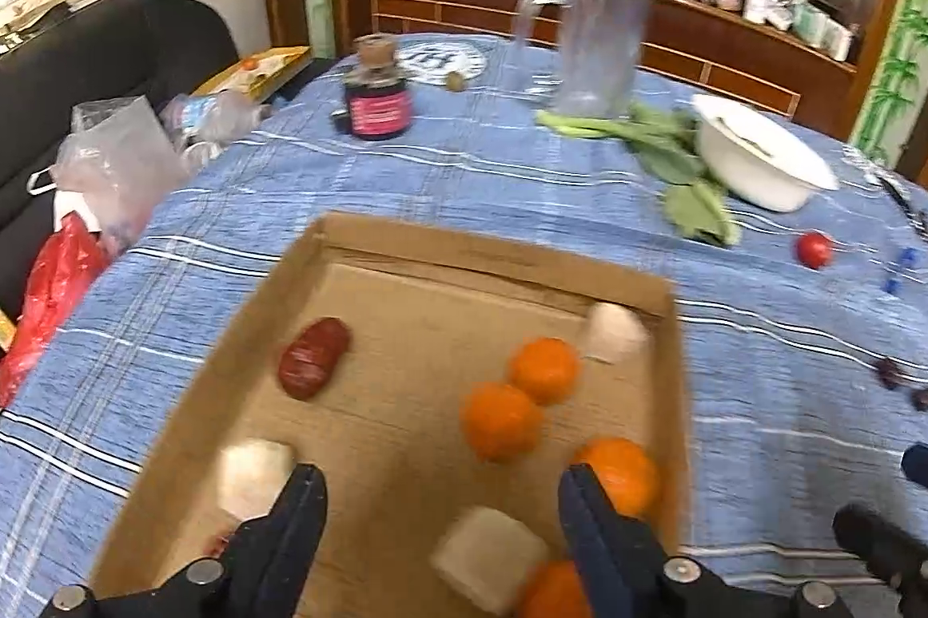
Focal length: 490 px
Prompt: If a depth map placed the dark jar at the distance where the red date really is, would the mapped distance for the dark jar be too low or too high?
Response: too low

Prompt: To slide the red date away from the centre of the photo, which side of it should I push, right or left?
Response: right

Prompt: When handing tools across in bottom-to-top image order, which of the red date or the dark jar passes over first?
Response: the red date

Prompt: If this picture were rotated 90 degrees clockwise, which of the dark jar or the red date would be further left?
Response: the red date

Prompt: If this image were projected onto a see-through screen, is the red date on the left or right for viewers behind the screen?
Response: right

